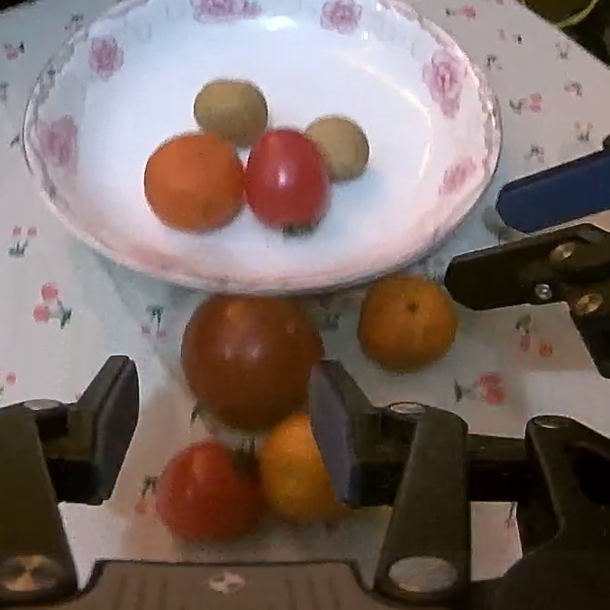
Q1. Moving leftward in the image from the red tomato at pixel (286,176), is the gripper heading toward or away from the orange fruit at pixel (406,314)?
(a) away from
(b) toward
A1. (a) away from

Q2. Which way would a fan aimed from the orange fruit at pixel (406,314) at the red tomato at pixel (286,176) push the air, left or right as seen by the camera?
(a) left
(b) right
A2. (a) left

